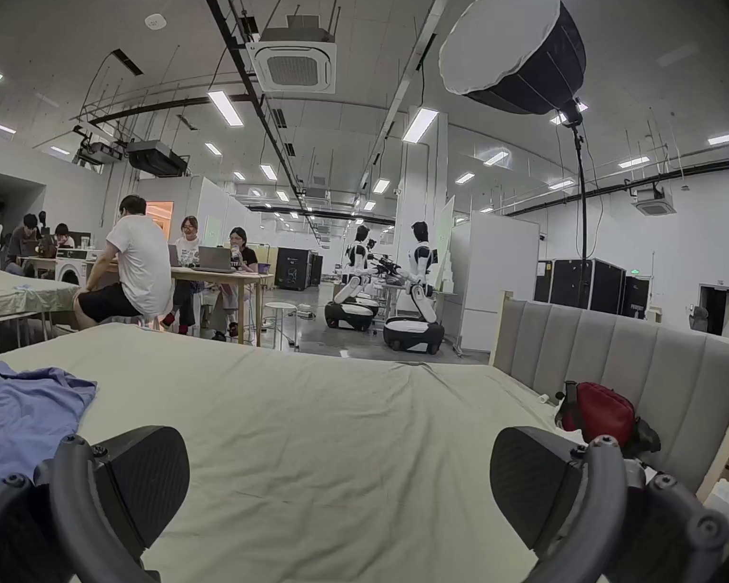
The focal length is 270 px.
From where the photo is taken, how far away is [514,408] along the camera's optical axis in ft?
2.51

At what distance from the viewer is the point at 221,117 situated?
598.7cm

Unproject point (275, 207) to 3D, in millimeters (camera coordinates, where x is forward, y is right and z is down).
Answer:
(8522, -2966, -2853)

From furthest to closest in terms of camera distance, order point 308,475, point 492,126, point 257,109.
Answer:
point 492,126
point 257,109
point 308,475

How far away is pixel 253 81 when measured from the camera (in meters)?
3.31

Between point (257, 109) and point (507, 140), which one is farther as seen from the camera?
point (507, 140)

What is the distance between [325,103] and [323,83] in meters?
3.64

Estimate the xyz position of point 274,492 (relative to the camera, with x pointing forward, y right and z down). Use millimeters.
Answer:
(355, -145, 337)

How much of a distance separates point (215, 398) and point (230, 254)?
181.2 centimetres

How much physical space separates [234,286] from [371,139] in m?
6.64

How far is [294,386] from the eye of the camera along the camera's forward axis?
80.6cm

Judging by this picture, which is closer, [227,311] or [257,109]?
[227,311]

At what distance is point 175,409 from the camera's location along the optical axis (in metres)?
0.51

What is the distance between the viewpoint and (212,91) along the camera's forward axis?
9.516ft

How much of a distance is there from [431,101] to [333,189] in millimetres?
4832

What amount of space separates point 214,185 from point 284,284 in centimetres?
377.6

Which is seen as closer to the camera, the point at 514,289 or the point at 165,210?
the point at 514,289

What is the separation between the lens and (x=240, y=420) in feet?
1.82

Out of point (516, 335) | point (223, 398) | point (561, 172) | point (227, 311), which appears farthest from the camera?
point (561, 172)

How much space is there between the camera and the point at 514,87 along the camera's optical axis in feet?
2.68

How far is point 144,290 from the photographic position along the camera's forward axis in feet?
4.36

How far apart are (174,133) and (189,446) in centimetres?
923.1

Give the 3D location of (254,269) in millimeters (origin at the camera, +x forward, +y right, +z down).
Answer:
(2292, -984, -198)
